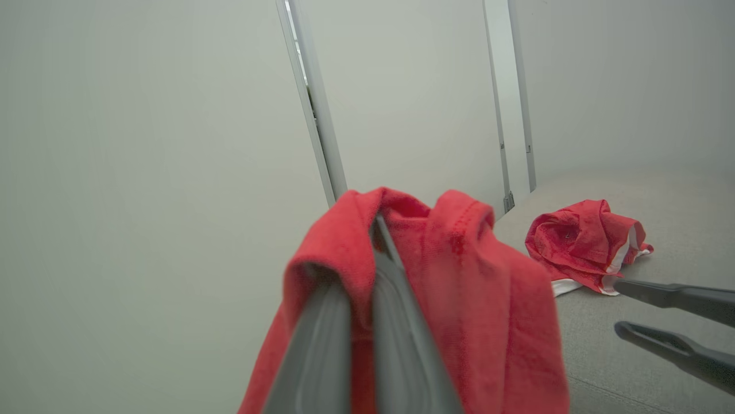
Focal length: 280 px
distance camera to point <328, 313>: 61 mm
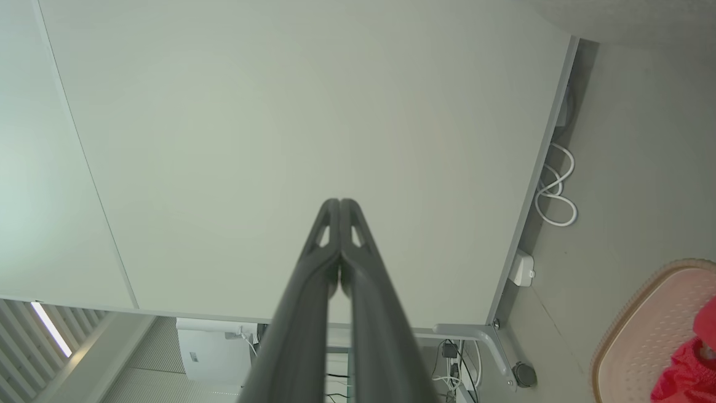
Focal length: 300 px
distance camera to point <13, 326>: 2220 mm
